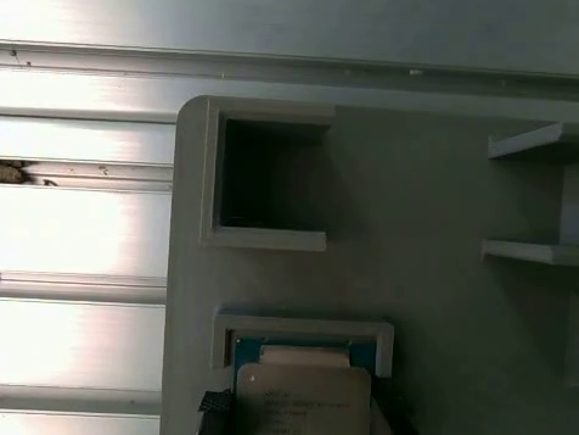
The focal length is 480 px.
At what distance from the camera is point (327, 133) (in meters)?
0.163

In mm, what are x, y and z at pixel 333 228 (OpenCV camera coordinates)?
(15, 4, 163)

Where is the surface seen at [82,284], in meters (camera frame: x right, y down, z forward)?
(-0.072, 0.023, 0.165)

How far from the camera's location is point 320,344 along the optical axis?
0.153m

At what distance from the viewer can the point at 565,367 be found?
170mm

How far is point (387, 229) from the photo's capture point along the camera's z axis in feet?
0.540

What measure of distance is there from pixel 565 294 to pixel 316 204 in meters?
0.093

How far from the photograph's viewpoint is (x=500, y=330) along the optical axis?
16.8 cm

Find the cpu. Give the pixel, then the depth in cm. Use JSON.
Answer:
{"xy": [301, 425], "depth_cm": 14.8}

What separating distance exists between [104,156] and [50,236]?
33mm

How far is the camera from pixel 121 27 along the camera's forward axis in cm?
16.3

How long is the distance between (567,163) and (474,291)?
0.172ft

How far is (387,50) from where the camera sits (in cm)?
17.0

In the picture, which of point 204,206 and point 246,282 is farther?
point 246,282

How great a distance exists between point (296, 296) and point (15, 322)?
0.098m

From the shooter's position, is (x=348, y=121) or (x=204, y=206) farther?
(x=348, y=121)

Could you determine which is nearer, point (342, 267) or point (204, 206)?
point (204, 206)

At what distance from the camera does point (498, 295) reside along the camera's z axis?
16.8cm
